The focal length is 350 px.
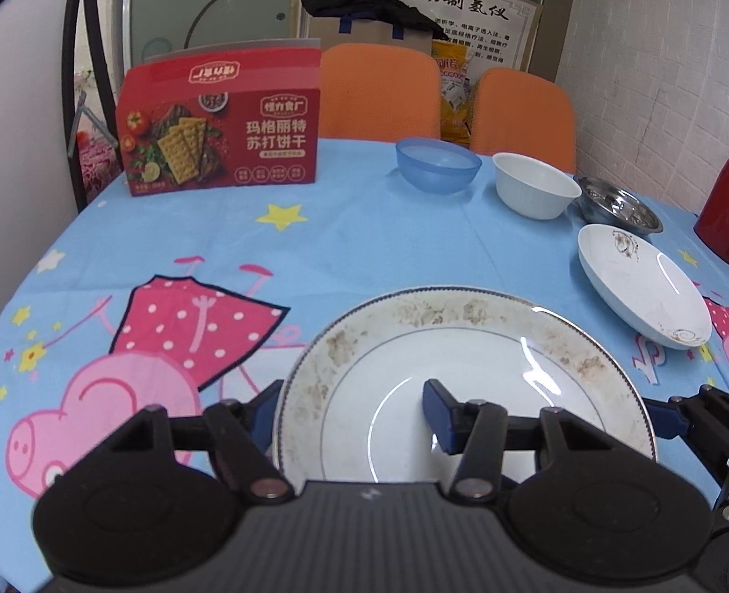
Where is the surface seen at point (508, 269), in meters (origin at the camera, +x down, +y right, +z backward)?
(-0.024, 0.127, -0.289)

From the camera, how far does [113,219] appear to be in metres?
0.300

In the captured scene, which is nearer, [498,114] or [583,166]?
[498,114]

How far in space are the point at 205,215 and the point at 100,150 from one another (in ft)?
4.637

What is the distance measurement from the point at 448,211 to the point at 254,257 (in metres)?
0.203

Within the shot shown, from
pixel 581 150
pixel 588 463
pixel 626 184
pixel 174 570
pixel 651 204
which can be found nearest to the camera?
pixel 174 570

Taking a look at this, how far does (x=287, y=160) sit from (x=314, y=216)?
0.276 ft

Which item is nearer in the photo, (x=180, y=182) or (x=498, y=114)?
(x=180, y=182)

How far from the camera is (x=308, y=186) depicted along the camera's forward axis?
366 millimetres

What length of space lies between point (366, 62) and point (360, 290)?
79.5 centimetres

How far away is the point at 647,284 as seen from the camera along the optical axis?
0.972ft

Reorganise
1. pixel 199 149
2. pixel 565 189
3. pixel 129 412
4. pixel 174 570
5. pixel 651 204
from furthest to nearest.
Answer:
1. pixel 651 204
2. pixel 565 189
3. pixel 199 149
4. pixel 129 412
5. pixel 174 570

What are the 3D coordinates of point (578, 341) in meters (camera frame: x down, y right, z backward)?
(0.024, 0.116, -0.163)

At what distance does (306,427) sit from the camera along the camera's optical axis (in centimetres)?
12.7

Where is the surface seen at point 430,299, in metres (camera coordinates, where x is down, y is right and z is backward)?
(0.001, 0.035, -0.180)

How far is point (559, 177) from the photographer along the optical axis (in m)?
0.380

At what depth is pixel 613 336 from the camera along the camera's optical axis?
9.38 inches

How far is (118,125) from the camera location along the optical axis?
0.274 metres

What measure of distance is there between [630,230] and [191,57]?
21.34 inches

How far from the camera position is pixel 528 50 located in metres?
1.055

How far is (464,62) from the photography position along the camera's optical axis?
109.6 centimetres

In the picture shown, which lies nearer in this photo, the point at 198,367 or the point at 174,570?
the point at 174,570

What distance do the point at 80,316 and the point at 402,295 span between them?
240 mm
